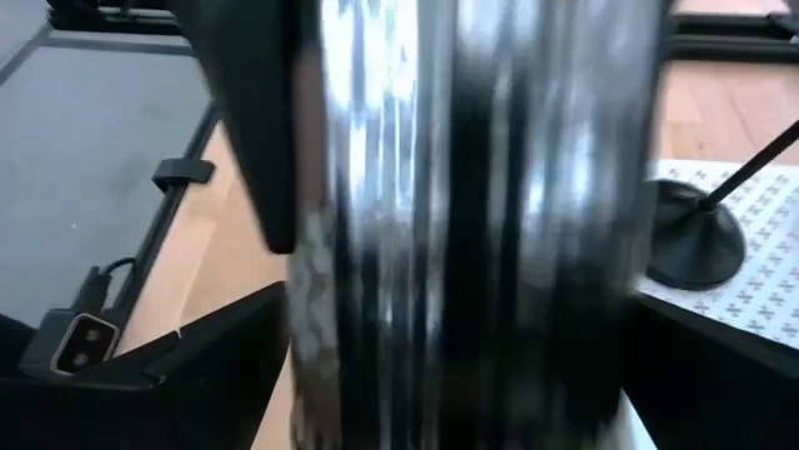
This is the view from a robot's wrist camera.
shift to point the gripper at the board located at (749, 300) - right 16.4 cm and down 4.9 cm
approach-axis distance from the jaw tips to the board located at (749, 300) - 8.0 cm
